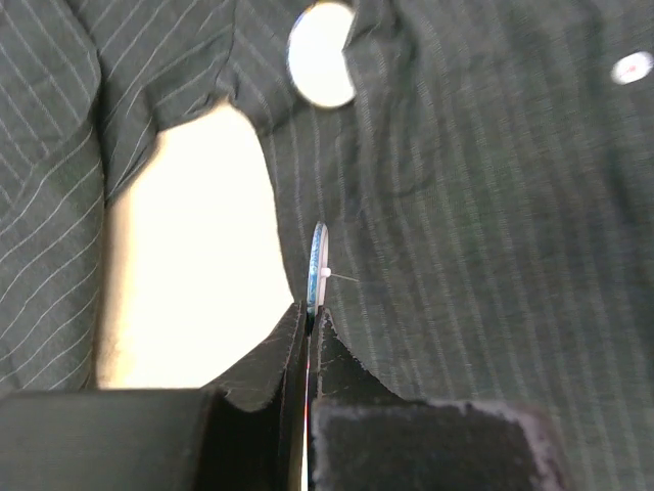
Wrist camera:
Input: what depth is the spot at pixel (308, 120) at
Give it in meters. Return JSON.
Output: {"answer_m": 0.199}
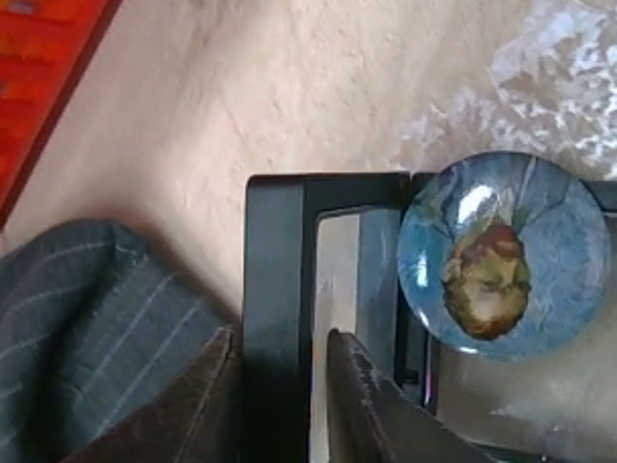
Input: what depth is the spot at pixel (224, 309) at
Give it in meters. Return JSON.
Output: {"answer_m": 0.228}
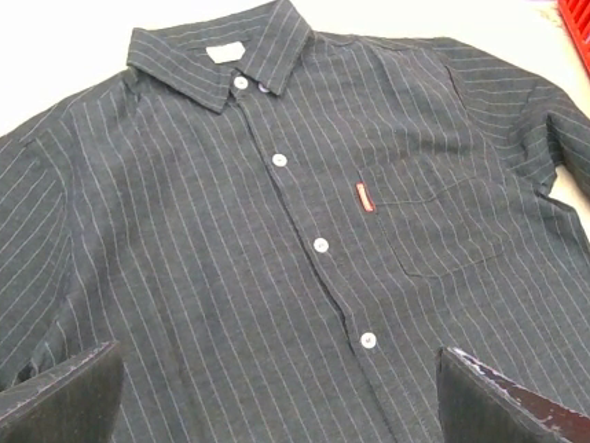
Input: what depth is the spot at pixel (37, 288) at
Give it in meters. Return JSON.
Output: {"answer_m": 0.383}
